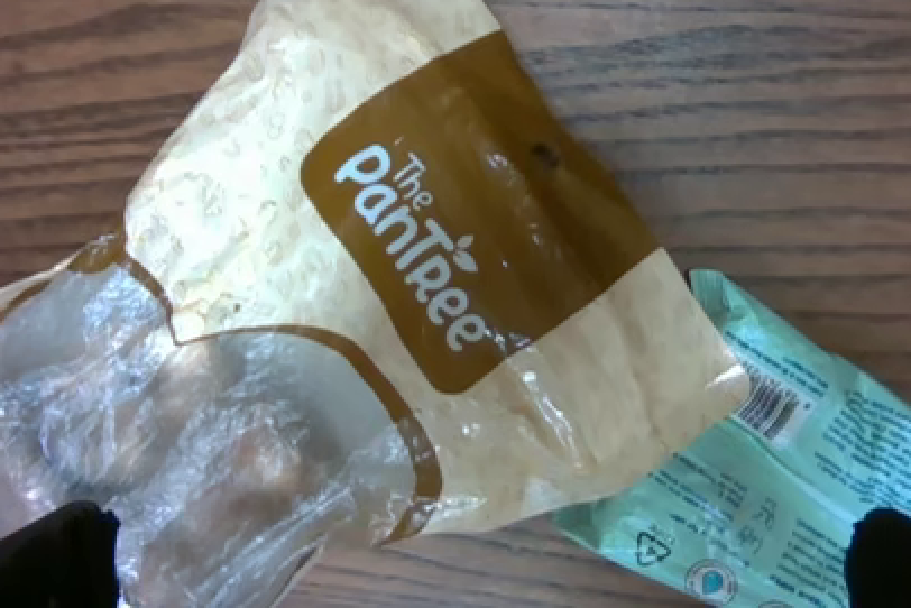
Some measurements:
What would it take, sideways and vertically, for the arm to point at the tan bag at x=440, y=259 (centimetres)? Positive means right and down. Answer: (-1.4, -0.5)
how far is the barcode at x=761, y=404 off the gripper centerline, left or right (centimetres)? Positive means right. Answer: 6.5
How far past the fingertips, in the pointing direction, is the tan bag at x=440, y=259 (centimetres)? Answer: 8.2
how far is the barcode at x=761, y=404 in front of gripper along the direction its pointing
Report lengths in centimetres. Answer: 8.0
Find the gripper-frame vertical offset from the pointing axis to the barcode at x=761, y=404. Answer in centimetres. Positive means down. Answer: 3.3
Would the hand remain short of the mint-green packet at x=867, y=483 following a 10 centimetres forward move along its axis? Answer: No.
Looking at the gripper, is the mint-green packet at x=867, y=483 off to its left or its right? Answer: right
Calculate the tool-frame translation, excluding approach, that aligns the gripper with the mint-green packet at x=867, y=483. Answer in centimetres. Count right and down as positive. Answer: (9.1, 5.0)
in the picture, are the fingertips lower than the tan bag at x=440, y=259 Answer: Yes.
